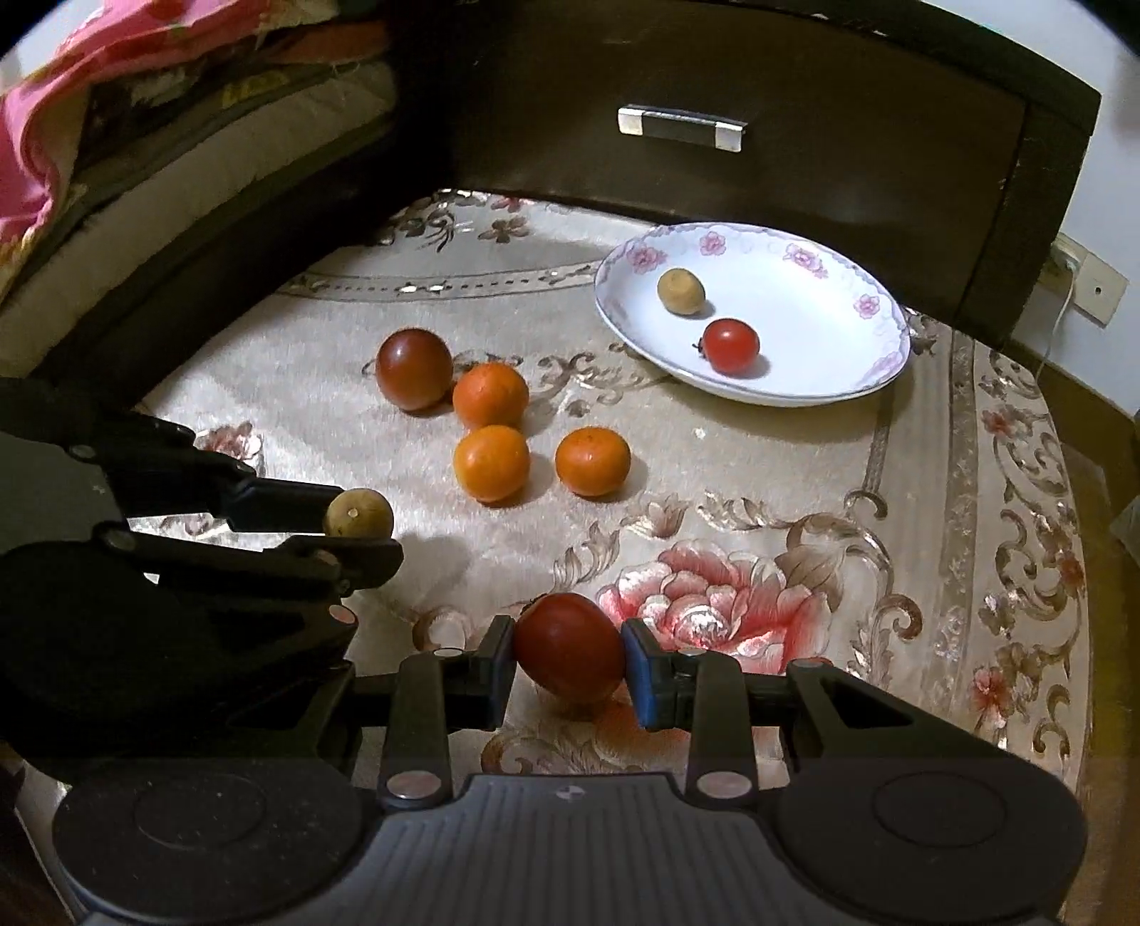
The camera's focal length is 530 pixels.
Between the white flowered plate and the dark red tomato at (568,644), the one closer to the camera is the dark red tomato.
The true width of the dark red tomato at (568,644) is 3.1 cm.
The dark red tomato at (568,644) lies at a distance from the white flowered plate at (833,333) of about 25.3 cm.
